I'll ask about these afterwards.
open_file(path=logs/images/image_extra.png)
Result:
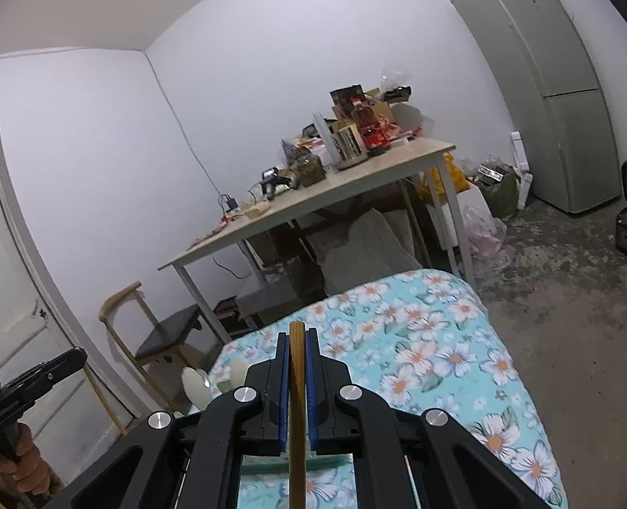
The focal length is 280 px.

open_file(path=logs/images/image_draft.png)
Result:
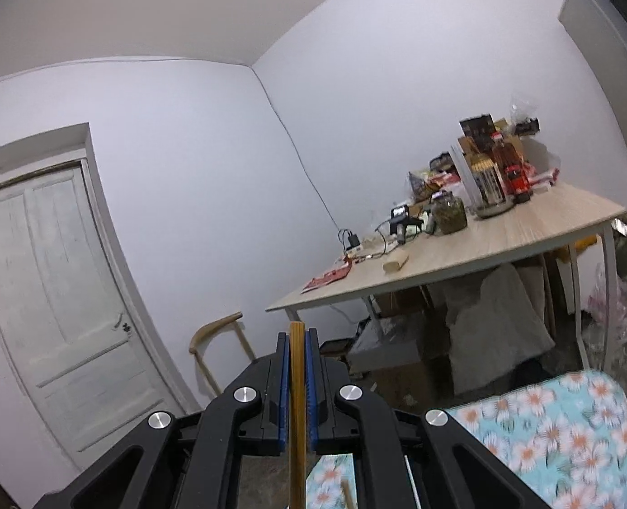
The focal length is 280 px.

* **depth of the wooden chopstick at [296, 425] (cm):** 9
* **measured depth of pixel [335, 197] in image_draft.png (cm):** 231
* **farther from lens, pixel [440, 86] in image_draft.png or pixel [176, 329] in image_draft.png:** pixel [440, 86] in image_draft.png
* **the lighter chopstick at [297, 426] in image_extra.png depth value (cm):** 9
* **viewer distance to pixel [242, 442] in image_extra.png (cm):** 6
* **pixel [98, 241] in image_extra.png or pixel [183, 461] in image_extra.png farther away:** pixel [98, 241] in image_extra.png
